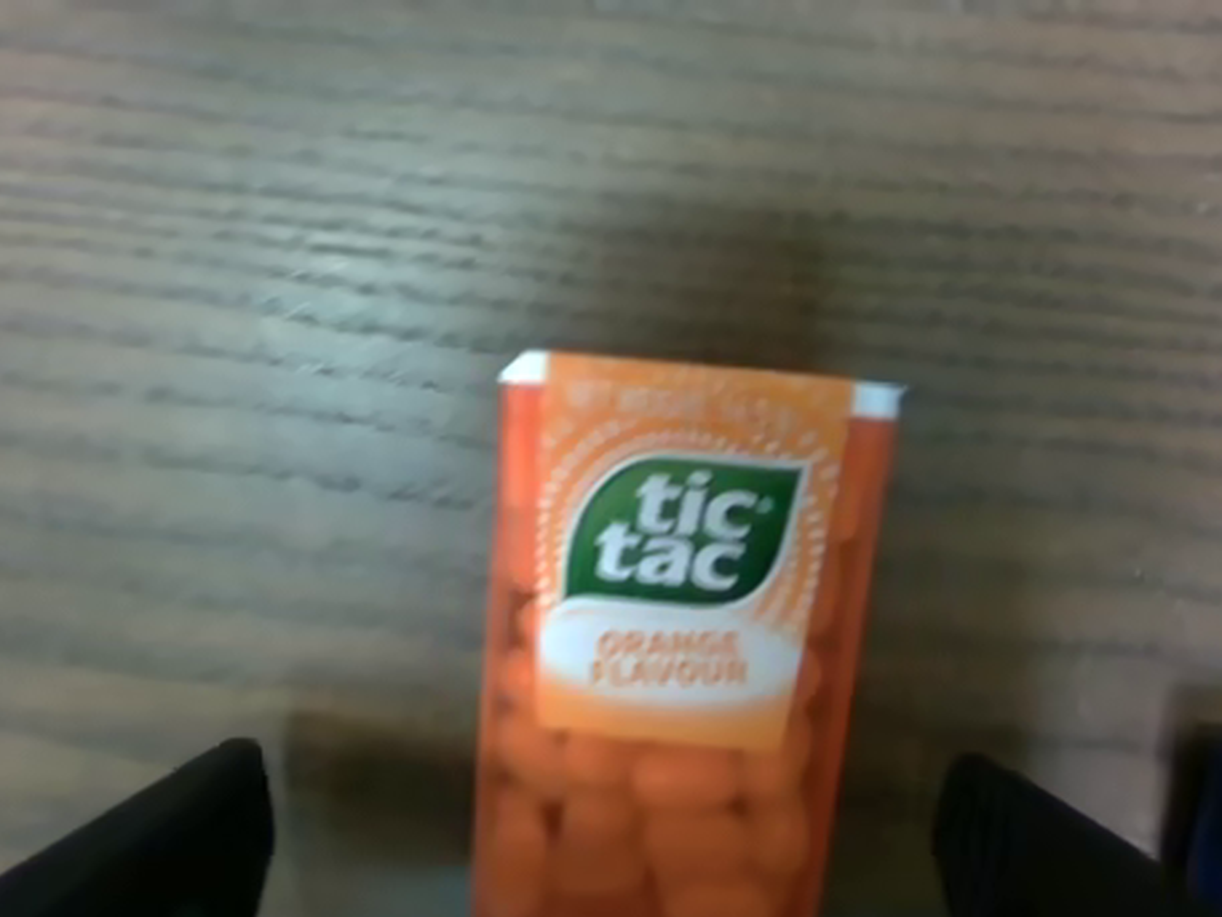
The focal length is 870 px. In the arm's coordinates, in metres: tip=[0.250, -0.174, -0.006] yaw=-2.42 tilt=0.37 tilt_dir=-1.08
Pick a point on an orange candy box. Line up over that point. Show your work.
Orange candy box: pixel (683, 642)
Spot straight below the gripper: (587, 804)
Gap right in the image ≈ 0.007 m
Gap up in the image ≈ 0.025 m
Image right, in the arm's axes = (cos(yaw), sin(yaw)) = (cos(-2.42), sin(-2.42)) = (-0.751, -0.661)
Image up, in the arm's axes = (-sin(yaw), cos(yaw)) = (0.661, -0.751)
Move = gap right · image right + gap up · image up = 0.007 · (-0.751, -0.661) + 0.025 · (0.661, -0.751) = (0.011, -0.023) m
Target = tip + move = (0.250, -0.174) + (0.011, -0.023) = (0.261, -0.197) m
Length of the move = √(0.011² + (-0.023)²) = 0.025 m
Lined up to begin with (within 0.02 m)? 0.025 ≥ 0.02, so no
